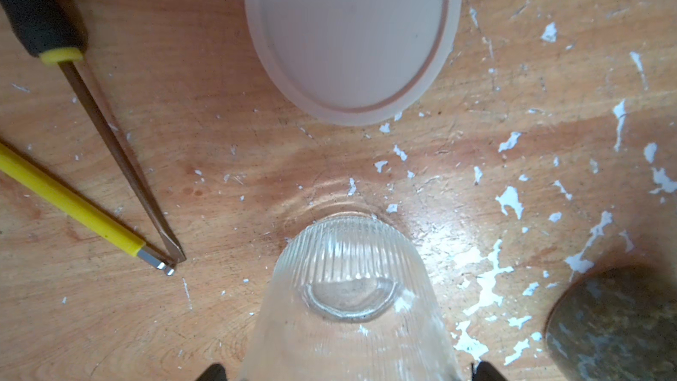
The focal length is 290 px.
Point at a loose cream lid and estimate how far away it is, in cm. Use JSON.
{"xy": [350, 38], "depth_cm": 11.3}
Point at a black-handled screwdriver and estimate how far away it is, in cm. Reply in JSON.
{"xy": [43, 16], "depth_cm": 10.9}
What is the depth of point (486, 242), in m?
0.161
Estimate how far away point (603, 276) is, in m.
0.167
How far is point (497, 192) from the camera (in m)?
0.151
